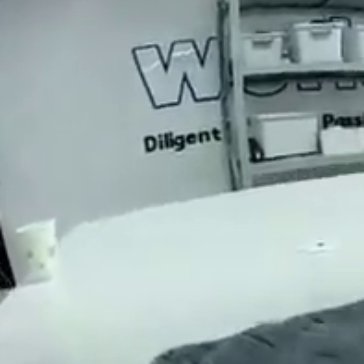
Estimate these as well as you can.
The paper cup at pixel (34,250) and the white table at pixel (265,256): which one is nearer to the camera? The white table.
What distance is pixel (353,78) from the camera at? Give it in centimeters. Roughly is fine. About 275 cm.
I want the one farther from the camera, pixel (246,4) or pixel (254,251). Pixel (246,4).
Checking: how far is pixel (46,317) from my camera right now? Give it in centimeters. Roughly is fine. About 44 cm.
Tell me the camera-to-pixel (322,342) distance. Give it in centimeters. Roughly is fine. About 25 cm.
